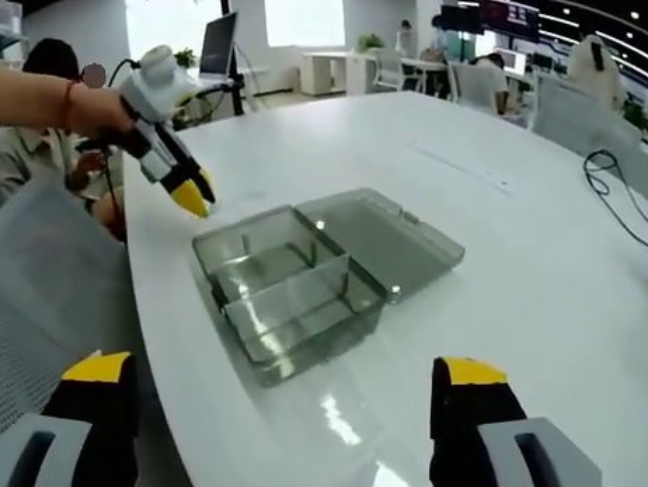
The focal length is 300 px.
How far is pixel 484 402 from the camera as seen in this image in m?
0.076

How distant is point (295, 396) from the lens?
0.661 feet

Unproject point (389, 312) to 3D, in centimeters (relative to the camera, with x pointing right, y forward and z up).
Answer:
(6.1, 26.6, -6.3)

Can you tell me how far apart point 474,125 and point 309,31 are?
196.93 inches

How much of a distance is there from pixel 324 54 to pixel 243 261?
4659 millimetres

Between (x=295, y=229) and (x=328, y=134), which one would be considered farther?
(x=328, y=134)

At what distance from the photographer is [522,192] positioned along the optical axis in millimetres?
451

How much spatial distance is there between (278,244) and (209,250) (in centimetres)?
8.1

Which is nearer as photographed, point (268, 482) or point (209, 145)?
point (268, 482)

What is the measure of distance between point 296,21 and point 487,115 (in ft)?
15.803

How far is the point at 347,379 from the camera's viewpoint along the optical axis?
0.701 feet

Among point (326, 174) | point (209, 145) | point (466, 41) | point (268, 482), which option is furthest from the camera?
point (466, 41)

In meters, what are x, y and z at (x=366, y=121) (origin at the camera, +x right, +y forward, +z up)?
(0.121, 0.745, 0.324)

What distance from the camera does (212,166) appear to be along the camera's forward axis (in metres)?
0.525

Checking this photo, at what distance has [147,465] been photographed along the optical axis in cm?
13.4

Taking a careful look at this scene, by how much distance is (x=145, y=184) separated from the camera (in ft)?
1.563

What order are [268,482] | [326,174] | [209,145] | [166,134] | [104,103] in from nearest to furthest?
[268,482] → [104,103] → [166,134] → [326,174] → [209,145]

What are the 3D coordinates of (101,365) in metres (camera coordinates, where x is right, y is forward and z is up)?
(-0.082, 0.083, -0.049)

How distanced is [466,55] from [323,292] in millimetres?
3717

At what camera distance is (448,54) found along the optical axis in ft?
9.489

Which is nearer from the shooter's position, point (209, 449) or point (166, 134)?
point (209, 449)

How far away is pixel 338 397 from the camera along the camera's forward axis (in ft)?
0.660

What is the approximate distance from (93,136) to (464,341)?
0.441 metres
